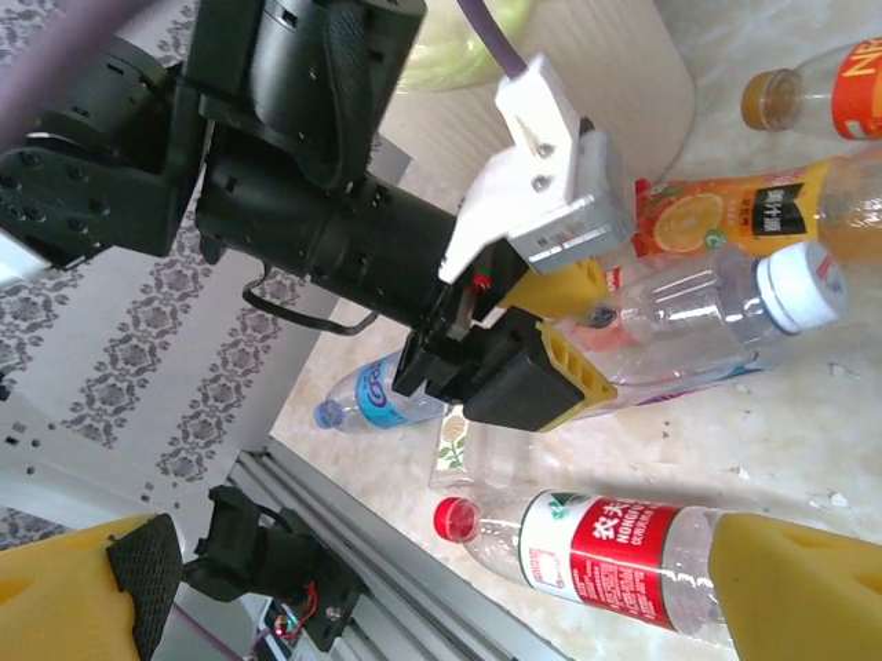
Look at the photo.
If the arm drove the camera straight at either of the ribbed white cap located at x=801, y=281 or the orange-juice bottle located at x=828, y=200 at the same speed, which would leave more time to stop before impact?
the orange-juice bottle

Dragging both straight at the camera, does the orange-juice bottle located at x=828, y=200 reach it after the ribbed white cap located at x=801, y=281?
yes

